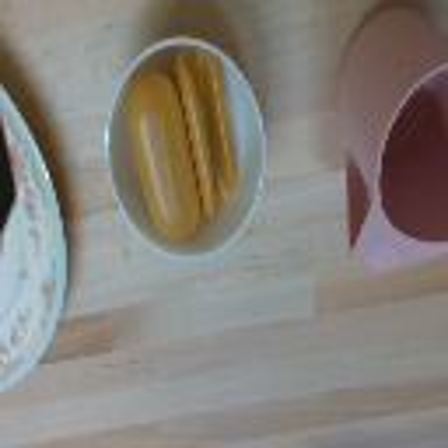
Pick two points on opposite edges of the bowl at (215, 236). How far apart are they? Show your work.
Physical span ≈ 11.6 cm
Opposite edges: (106, 148), (264, 148)
Span in pixels = 264 - 106 = 158 px
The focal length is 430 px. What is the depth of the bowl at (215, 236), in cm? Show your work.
Depth = focal length × physical span / span in pixels = 430 × 11.6 / 158 = 31.6 cm
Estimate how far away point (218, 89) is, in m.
0.321
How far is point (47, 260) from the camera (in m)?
0.374
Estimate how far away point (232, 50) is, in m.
0.325
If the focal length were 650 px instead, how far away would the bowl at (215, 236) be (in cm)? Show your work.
Depth = focal length × physical span / span in pixels = 650 × 11.6 / 158 = 47.7 cm
